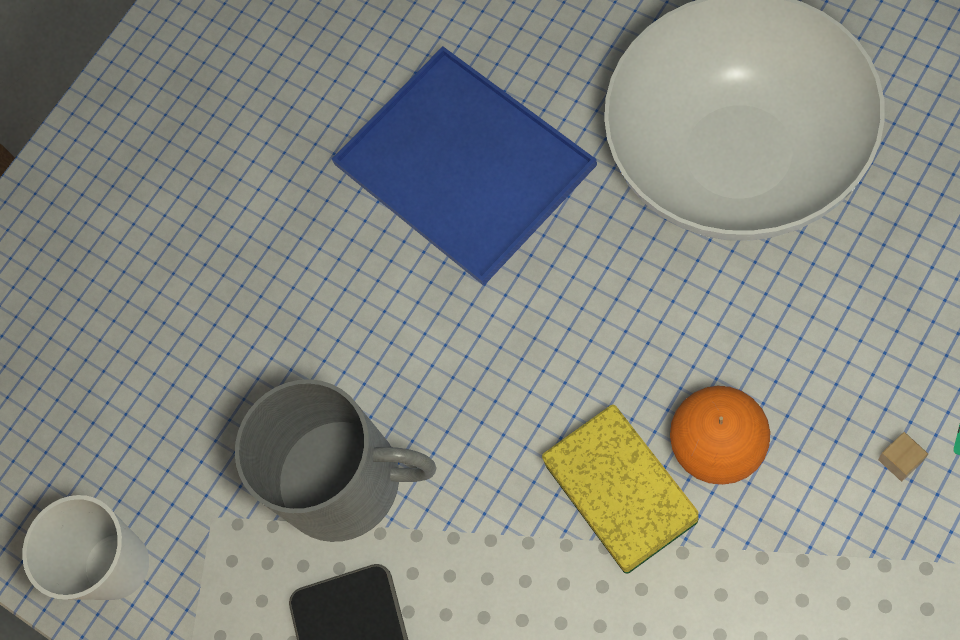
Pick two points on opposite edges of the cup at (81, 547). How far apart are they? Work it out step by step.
Physical span ≈ 8.3 cm
Endpoints: (23, 547), (145, 547)
Span in pixels = 145 - 23 = 122 px
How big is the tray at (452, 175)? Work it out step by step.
Physical span ≈ 13.3 cm
Endpoints: (412, 226), (514, 99)
Span in pixels = √((514 - 412)² + (226 - 99)²) = 163 px
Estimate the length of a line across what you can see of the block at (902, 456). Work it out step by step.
Physical span ≈ 2.6 cm
Endpoints: (889, 470), (916, 443)
Span in pixels = √((916 - 889)² + (470 - 443)²) = 38 px
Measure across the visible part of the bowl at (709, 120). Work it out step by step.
Physical span ≈ 19.8 cm
Endpoints: (605, 120), (884, 120)
Span in pixels = 884 - 605 = 279 px
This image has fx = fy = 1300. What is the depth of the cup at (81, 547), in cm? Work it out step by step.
Depth = focal length × physical span / span in pixels = 1300 × 8.3 / 122 = 88.4 cm
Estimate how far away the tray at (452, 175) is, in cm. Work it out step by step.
Depth = focal length × physical span / span in pixels = 1300 × 13.3 / 163 = 106.1 cm
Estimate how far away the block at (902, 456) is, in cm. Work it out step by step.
Depth = focal length × physical span / span in pixels = 1300 × 2.6 / 38 = 88.9 cm
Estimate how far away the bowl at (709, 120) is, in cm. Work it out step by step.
Depth = focal length × physical span / span in pixels = 1300 × 19.8 / 279 = 92.3 cm
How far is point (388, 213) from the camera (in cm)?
102.3
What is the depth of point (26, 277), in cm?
105.2
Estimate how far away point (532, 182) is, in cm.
101.0
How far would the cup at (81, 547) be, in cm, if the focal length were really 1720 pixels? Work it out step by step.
Depth = focal length × physical span / span in pixels = 1720 × 8.3 / 122 = 117.0 cm
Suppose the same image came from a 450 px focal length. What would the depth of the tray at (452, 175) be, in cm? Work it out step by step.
Depth = focal length × physical span / span in pixels = 450 × 13.3 / 163 = 36.7 cm
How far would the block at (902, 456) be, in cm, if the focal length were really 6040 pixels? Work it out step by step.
Depth = focal length × physical span / span in pixels = 6040 × 2.6 / 38 = 413.3 cm
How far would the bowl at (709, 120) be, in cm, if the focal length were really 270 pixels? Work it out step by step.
Depth = focal length × physical span / span in pixels = 270 × 19.8 / 279 = 19.2 cm
